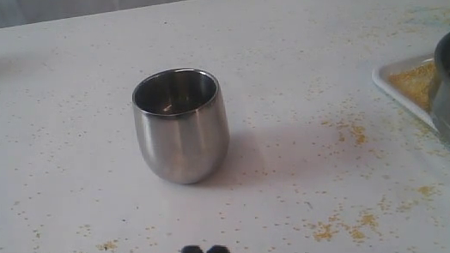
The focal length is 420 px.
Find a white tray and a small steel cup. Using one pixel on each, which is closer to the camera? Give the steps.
White tray: pixel (380, 74), depth: about 43.9 cm
Small steel cup: pixel (181, 128), depth: about 30.7 cm
Comparison: 30.7 < 43.9
Answer: small steel cup
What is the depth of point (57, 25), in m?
0.66
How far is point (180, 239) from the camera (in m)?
0.31
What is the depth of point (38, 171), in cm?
38.9
